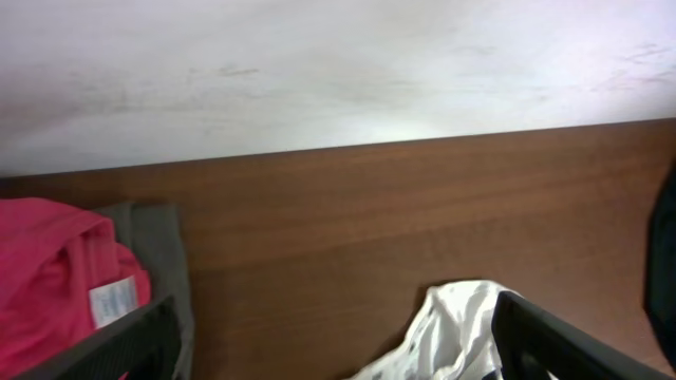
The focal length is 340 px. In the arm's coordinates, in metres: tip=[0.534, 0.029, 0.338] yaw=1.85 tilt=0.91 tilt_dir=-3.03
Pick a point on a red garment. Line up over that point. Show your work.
Red garment: pixel (64, 258)
Where the gripper would land: (275, 341)
Offset right in the image ≈ -0.200 m
Offset up in the image ≈ 0.064 m
Image right, in the arm's axes = (cos(yaw), sin(yaw)) = (cos(1.85), sin(1.85)) = (-0.276, 0.961)
Image up, in the arm's axes = (-sin(yaw), cos(yaw)) = (-0.961, -0.276)
Move = offset right * image right + offset up * image up = -0.200 * (-0.276, 0.961) + 0.064 * (-0.961, -0.276) = (-0.006, -0.210) m
Target = tip + move = (0.534, 0.029) + (-0.006, -0.210) = (0.528, -0.181) m
Length of the move = sqrt((-0.006)^2 + (-0.210)^2) = 0.210 m
Lined up to begin with (within 0.02 m)? 0.210 >= 0.02, so no
